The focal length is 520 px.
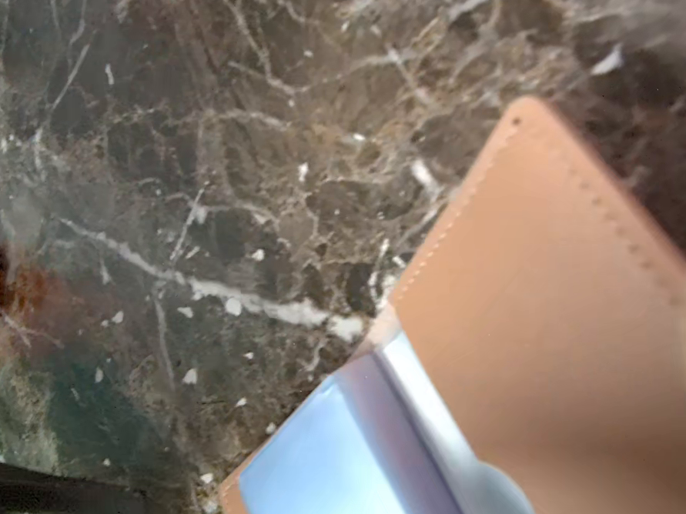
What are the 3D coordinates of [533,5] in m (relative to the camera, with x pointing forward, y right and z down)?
(0.117, 0.044, -0.052)

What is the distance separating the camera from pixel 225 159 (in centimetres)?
18.7

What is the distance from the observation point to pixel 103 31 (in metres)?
0.243

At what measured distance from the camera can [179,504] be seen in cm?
20.3

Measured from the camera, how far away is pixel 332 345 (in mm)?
154

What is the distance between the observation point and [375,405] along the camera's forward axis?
124 millimetres

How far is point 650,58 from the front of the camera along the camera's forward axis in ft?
0.332

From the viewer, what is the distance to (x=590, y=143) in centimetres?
10.8

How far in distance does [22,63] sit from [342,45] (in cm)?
22.2

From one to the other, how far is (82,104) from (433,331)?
0.710 feet

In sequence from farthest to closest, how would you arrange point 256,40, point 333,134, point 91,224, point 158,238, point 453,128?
point 91,224 > point 158,238 > point 256,40 > point 333,134 > point 453,128

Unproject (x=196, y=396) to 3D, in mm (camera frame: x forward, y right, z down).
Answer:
(197, -53, 50)

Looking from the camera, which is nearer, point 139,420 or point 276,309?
point 276,309

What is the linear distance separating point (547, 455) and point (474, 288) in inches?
1.22

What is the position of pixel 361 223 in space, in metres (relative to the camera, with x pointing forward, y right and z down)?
(0.148, 0.006, -0.008)

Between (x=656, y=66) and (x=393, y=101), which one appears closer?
(x=656, y=66)

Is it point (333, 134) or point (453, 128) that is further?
point (333, 134)

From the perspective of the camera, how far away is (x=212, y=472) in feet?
0.624

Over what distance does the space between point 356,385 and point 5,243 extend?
268mm

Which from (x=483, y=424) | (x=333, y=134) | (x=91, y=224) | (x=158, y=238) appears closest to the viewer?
(x=483, y=424)

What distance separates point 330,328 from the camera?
155 millimetres

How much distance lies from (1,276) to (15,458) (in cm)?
9.7

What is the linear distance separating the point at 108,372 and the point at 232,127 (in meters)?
0.123
